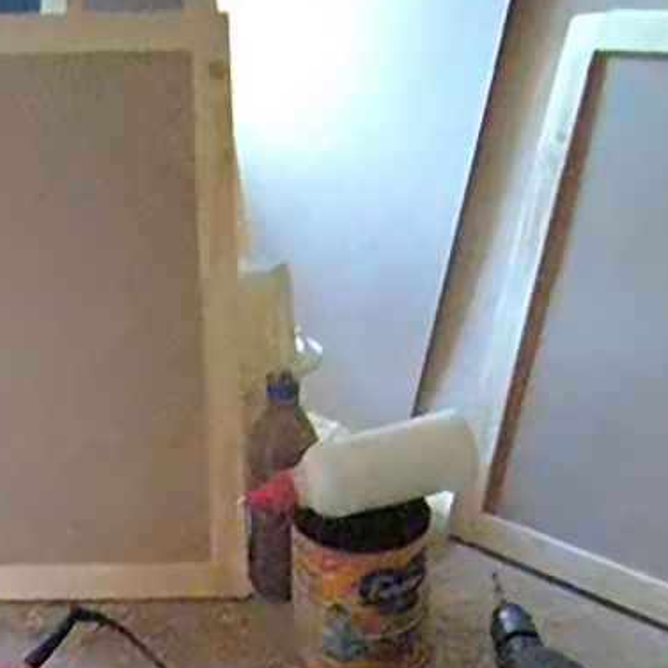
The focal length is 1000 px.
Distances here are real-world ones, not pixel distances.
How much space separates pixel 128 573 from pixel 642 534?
82.0cm

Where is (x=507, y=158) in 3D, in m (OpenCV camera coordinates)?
(0.207, -0.210, 1.212)

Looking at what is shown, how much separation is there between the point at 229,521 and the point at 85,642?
182mm

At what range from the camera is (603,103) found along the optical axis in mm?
1199

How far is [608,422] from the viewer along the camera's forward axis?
4.667ft

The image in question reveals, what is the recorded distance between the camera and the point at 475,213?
4.236 ft

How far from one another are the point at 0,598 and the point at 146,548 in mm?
156

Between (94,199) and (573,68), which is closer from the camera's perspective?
(94,199)

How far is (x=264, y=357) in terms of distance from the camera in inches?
40.15

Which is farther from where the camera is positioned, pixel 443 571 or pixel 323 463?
pixel 443 571

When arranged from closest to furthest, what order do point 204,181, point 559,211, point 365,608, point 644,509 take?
point 365,608 < point 204,181 < point 559,211 < point 644,509

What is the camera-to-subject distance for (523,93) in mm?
1225

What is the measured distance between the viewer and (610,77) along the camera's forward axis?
1141mm

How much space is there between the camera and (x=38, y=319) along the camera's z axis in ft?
3.331

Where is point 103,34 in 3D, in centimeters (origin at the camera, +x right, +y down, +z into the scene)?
(-22.5, -29.2, 96.8)

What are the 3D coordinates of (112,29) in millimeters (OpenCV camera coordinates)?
(-216, -297, 969)

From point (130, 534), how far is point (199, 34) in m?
0.507

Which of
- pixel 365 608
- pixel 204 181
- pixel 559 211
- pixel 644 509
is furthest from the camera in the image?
pixel 644 509

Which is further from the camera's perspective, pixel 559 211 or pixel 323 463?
pixel 559 211

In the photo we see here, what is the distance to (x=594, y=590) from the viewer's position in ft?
3.443

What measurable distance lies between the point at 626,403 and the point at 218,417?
675 millimetres

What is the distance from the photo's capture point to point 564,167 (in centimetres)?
107.1

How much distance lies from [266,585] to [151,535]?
0.130 meters
